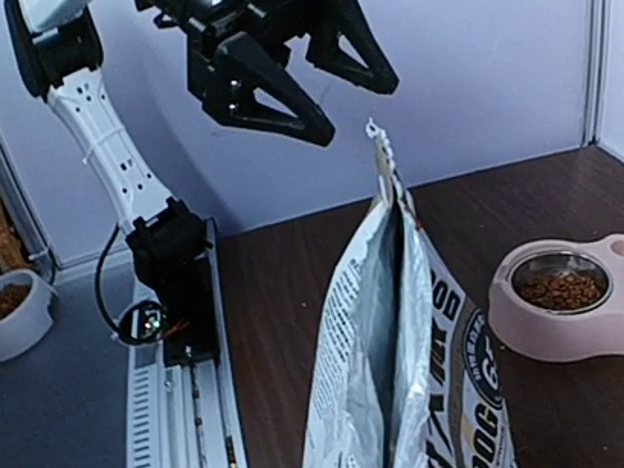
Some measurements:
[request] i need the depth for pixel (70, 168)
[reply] 751 millimetres
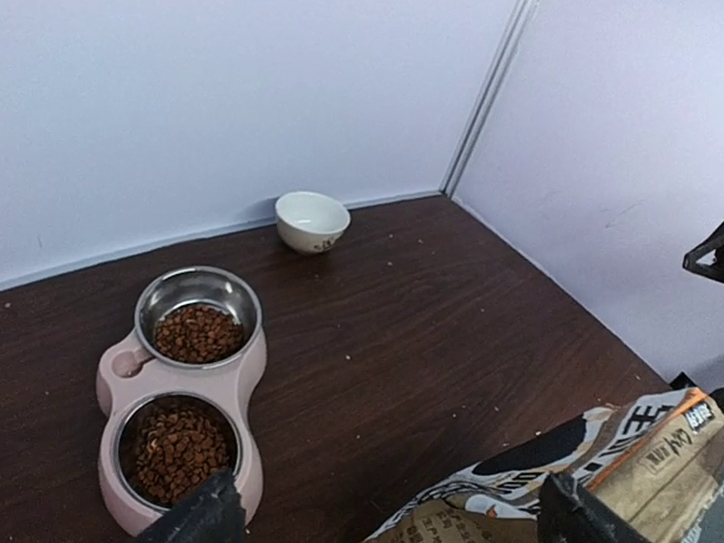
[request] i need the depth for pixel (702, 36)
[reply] 500 millimetres
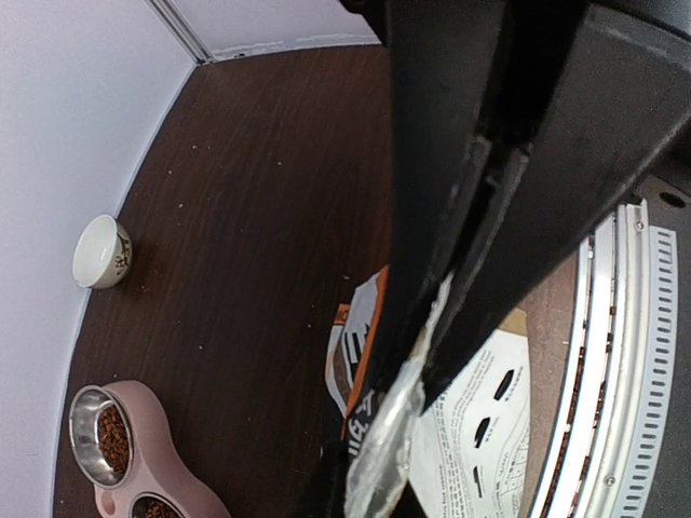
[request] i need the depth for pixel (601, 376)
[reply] 299 millimetres
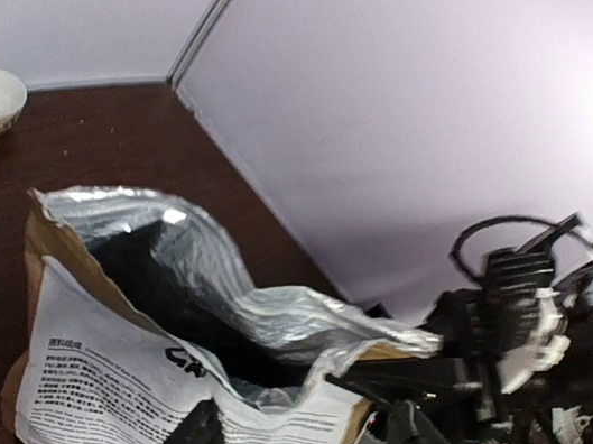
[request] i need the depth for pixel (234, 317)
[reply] 174 millimetres
